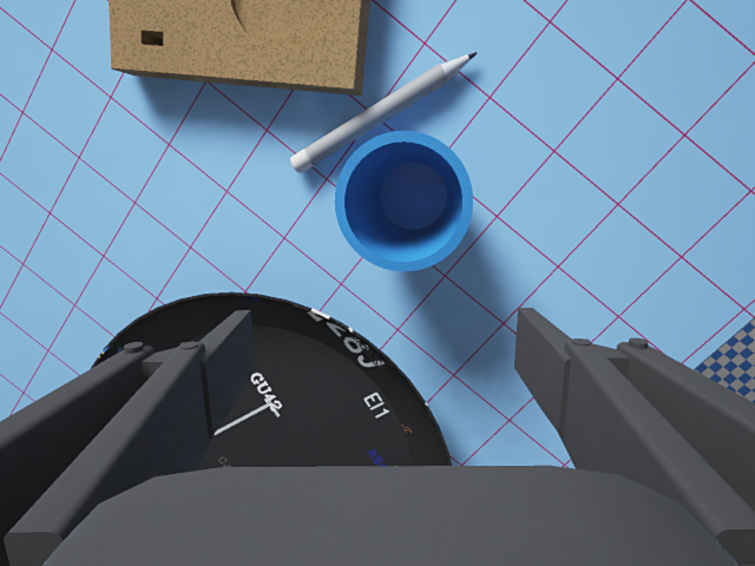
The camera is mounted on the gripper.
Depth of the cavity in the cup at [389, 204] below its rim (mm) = 50
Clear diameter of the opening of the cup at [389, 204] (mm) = 47
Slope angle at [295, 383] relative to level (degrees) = 0
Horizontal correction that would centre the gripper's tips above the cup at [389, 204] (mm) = 46
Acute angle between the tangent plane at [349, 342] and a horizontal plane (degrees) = 39
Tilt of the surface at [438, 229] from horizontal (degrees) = 77
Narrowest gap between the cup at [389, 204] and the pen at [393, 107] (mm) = 16
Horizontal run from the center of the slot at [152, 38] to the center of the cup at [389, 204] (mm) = 144
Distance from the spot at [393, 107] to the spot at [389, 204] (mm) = 45
